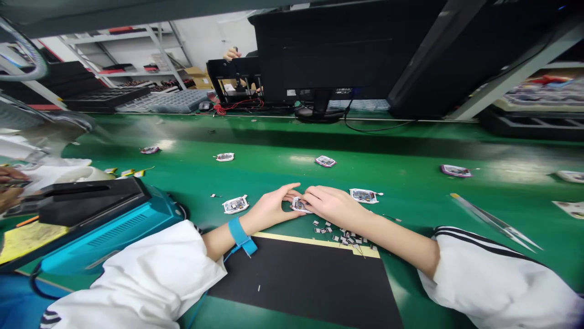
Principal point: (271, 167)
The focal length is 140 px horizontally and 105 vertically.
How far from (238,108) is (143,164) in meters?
0.46

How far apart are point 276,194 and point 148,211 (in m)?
0.21

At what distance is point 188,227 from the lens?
0.712 ft

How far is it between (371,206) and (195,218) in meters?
0.36

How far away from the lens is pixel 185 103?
69.9 centimetres

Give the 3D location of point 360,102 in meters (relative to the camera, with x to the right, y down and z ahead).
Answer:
(0.379, -0.367, 0.605)

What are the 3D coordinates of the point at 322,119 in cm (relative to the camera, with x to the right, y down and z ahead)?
(21.7, -26.6, 59.7)

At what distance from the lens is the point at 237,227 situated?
22.9cm

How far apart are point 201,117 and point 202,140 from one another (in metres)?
0.15

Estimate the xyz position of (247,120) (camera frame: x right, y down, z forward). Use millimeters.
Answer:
(-104, -273, 620)

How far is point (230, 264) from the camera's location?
22.3 cm

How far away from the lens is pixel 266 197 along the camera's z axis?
10.09 inches

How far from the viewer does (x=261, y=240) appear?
0.24 m

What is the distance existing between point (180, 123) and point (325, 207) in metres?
0.83

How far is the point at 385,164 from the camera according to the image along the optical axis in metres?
0.38

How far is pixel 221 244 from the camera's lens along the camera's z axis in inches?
8.44

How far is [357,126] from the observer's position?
21.89 inches
